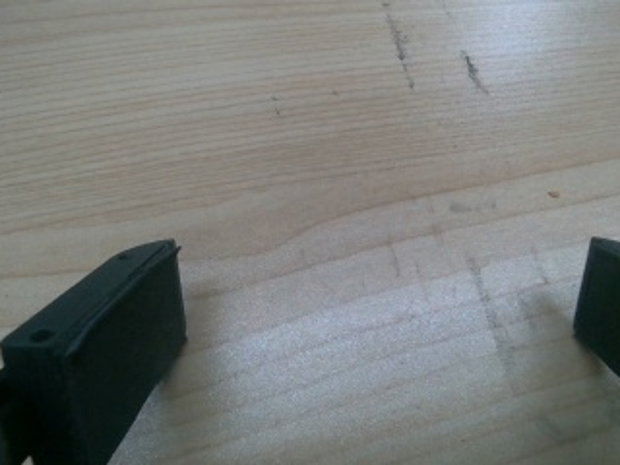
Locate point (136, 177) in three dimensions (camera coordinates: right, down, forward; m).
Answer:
(-0.049, -0.016, 0.121)

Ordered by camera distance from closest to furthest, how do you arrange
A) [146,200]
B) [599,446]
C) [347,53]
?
[599,446] → [146,200] → [347,53]

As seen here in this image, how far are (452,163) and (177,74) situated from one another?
92 millimetres

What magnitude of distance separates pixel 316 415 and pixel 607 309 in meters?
0.061

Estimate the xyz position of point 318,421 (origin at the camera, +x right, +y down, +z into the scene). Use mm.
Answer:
(2, 40, 89)

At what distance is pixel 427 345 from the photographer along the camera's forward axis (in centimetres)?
9.4

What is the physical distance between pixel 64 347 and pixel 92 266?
2.27 inches

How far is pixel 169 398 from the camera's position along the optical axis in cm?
9.3

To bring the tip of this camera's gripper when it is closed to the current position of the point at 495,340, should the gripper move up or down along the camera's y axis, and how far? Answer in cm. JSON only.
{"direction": "down", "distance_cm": 1.7}

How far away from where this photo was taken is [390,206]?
112 mm

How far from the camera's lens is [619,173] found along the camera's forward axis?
11.2 centimetres

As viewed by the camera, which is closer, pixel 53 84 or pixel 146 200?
pixel 146 200

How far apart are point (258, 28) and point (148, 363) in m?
0.119

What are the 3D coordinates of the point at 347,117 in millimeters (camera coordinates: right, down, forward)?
(12, -35, 127)

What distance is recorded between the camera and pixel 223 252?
0.109m

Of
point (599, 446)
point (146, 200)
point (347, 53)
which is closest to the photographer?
point (599, 446)

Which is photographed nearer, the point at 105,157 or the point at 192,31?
the point at 105,157

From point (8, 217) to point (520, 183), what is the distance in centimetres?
14.0

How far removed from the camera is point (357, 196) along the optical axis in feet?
0.374

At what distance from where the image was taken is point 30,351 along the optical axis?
56 mm

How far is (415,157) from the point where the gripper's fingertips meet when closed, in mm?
32

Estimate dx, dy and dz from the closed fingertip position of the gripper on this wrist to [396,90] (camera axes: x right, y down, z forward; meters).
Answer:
(0.010, -0.052, 0.018)

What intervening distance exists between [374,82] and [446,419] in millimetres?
99

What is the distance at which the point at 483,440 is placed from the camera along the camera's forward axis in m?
0.085

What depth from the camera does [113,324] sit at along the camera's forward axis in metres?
0.065

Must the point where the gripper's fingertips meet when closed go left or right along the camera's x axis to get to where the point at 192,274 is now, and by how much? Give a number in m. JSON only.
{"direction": "left", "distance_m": 0.046}

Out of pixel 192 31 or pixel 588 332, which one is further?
pixel 192 31
